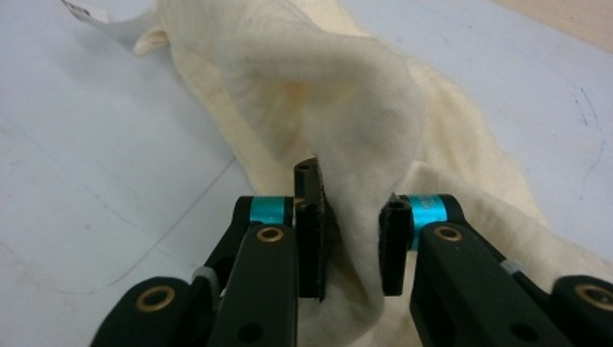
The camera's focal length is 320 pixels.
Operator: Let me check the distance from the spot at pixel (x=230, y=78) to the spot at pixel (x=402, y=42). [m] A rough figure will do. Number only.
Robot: 0.11
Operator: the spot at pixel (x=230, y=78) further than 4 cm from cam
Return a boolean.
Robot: True
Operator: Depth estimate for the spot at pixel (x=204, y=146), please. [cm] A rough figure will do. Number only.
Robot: 14
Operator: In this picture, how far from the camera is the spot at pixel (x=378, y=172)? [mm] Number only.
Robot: 81
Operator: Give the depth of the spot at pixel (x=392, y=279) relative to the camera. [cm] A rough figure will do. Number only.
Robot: 8
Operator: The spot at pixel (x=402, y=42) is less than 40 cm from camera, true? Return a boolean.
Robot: True
